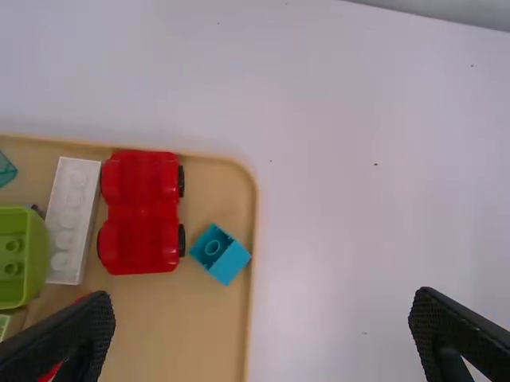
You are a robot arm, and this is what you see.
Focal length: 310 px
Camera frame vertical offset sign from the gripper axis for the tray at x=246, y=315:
down
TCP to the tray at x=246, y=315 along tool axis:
0.12 meters
